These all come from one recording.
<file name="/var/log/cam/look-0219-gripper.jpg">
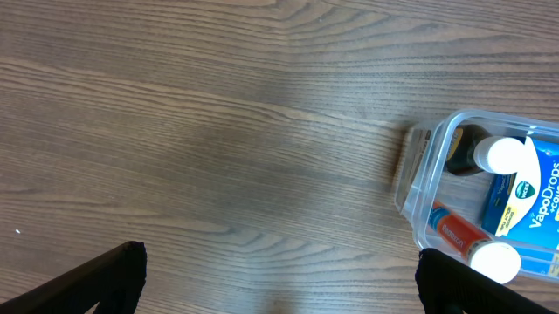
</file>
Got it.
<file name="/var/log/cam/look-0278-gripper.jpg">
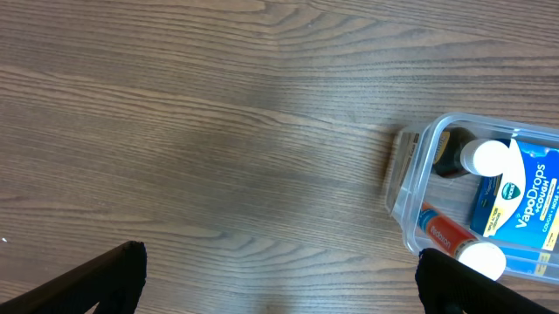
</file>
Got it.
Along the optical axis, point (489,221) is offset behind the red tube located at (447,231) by 6.8 cm.
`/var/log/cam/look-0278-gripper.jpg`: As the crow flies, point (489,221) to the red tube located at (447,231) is 11.2 cm.
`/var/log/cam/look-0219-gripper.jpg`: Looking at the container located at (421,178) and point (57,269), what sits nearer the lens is the container located at (421,178).
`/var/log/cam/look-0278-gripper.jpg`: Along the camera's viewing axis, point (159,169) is 35.6 cm out.
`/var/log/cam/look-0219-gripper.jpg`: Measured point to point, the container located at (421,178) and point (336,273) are 17.7 cm apart.
